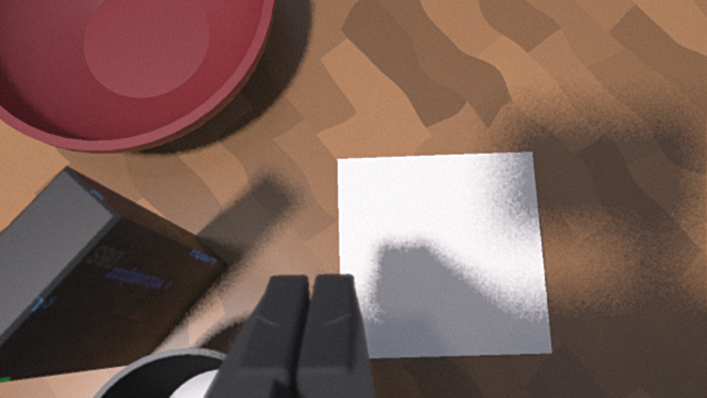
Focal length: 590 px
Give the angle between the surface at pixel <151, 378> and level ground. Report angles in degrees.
81
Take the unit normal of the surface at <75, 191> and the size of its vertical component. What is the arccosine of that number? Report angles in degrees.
1
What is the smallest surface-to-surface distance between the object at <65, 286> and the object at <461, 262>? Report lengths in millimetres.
31
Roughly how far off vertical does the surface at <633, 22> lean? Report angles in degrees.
90
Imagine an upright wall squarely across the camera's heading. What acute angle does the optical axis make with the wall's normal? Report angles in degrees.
77
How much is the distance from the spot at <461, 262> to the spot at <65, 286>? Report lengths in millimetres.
97
